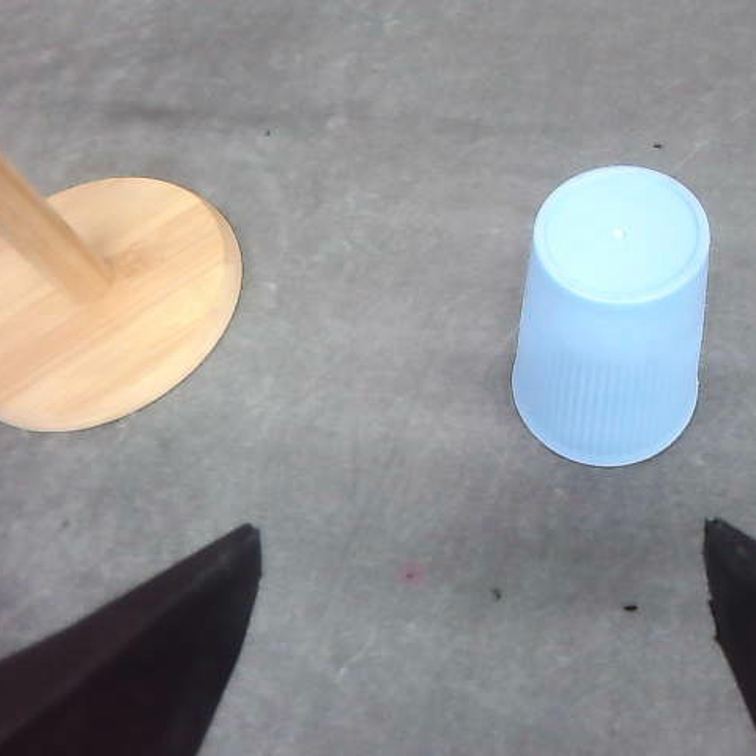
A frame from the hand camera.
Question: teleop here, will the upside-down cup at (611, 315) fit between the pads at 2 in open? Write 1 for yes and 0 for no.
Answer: 0

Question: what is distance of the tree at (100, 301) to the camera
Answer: The depth is 359 mm.

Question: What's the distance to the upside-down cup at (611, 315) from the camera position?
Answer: It's roughly 225 mm from the lens.

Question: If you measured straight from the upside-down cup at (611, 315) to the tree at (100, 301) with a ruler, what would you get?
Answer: About 269 mm, straight-line.

